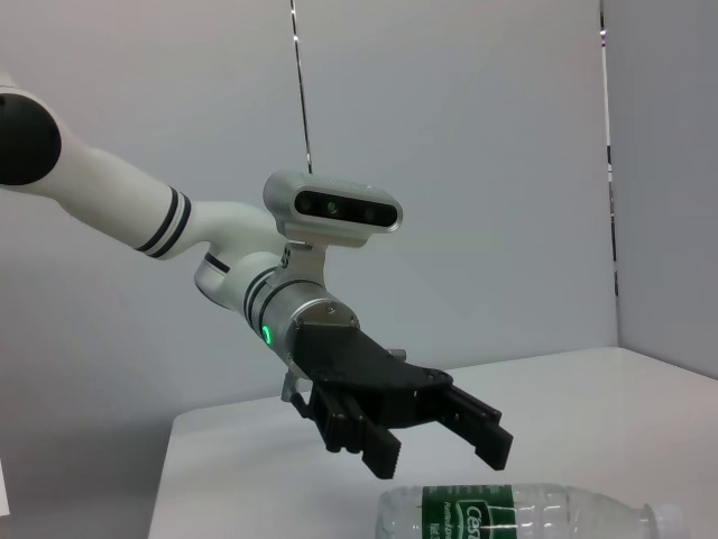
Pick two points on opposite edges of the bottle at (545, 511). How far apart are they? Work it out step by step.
Real size: about 17.3 cm
Edges: (378, 511), (680, 511)
Size in pixels = 680 - 378 = 302 px
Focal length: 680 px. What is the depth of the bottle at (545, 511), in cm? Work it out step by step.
Distance = focal length * real size / size in pixels = 680 * 17.3 / 302 = 39.0 cm
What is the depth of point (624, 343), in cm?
94.3
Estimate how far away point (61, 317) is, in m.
0.796
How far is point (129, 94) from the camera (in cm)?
78.3
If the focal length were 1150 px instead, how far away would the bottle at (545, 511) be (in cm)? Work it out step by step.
Distance = focal length * real size / size in pixels = 1150 * 17.3 / 302 = 65.9 cm
